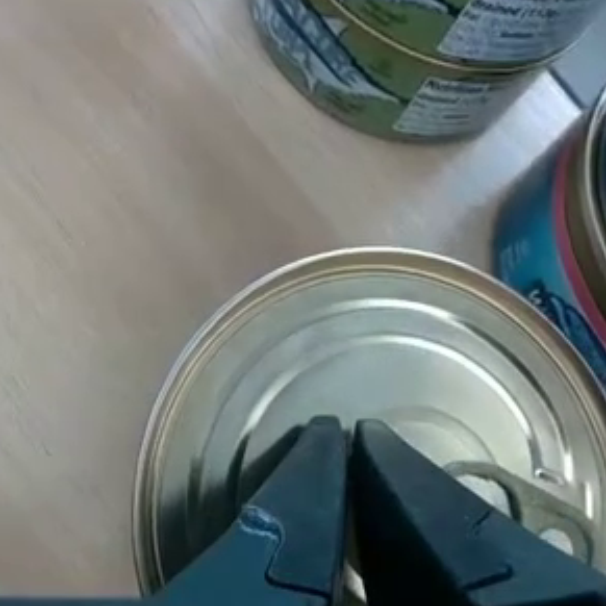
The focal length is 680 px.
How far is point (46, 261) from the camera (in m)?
0.145
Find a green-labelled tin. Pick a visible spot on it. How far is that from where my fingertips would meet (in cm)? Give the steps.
Where the fingertips would meet: at (361, 463), depth: about 10.9 cm
Green-labelled tin: at (402, 96), depth: about 15.4 cm
Ahead = object depth - fingertip depth = 15.4 - 10.9 = 4.5 cm
Right of the fingertips: about 1.4 cm
Down from the fingertips: about -7.6 cm
Total distance = sqrt(ahead^2 + right^2 + down^2) = sqrt(4.5^2 + 1.4^2 + (-7.6)^2) = 8.9 cm
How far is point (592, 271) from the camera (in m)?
0.133
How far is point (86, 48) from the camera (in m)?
0.158
